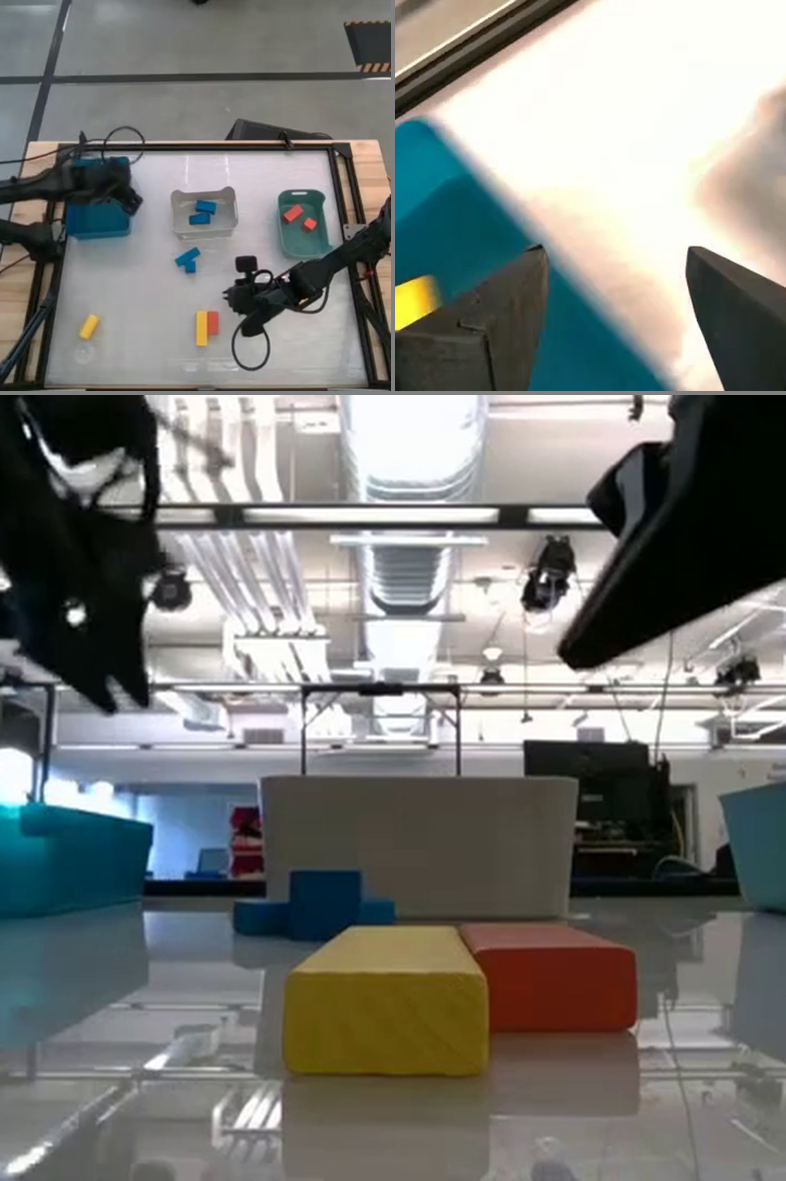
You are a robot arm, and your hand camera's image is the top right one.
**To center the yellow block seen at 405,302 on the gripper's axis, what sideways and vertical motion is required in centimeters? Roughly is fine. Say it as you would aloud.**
left: fourteen centimetres; down: ten centimetres

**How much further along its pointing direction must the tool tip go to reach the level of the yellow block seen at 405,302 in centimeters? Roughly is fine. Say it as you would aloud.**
eleven centimetres

